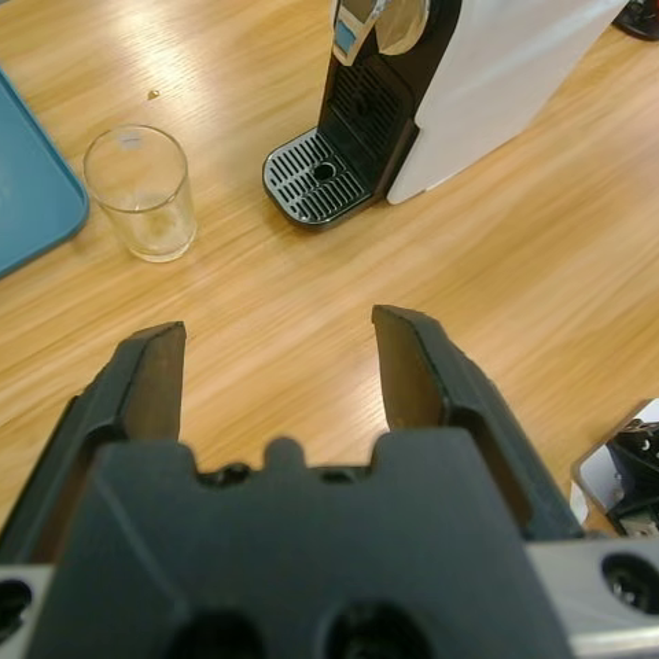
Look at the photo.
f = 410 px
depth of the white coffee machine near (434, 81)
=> 24.0 centimetres
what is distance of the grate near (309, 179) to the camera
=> 36.0 centimetres
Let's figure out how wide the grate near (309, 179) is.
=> 7.2 centimetres
